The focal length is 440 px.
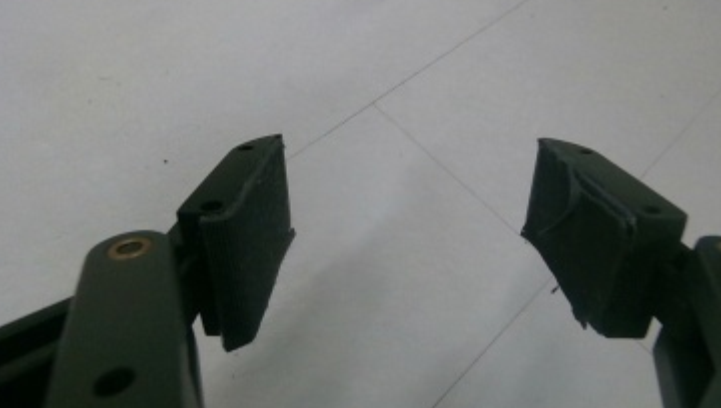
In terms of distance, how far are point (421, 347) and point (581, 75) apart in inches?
5.38

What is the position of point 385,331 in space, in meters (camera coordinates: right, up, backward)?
(0.008, -0.038, -0.129)

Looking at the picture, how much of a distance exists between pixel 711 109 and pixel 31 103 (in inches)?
10.65

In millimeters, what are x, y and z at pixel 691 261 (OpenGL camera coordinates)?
(55, -9, -69)

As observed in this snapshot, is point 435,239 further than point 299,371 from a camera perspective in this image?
Yes

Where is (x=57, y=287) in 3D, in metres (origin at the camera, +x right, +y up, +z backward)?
(-0.090, -0.025, -0.133)

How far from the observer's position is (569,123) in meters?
0.170

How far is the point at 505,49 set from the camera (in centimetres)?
18.8

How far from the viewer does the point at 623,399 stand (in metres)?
0.121

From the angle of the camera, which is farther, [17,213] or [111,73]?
[111,73]

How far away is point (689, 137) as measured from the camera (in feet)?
0.553

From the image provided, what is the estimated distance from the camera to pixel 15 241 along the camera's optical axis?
0.139 m

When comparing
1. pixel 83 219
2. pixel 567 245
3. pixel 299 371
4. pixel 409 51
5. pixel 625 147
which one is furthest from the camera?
pixel 409 51

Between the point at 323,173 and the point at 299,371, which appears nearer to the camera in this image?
the point at 299,371

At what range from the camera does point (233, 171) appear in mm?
91

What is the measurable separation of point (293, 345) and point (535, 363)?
0.236 feet

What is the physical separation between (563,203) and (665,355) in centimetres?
3.5

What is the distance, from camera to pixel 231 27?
18.9cm

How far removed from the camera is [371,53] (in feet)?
0.605

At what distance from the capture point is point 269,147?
0.102 meters

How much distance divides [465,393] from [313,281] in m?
0.056

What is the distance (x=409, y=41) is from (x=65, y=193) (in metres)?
0.143

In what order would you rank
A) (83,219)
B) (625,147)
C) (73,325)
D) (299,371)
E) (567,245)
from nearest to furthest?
1. (73,325)
2. (567,245)
3. (299,371)
4. (83,219)
5. (625,147)
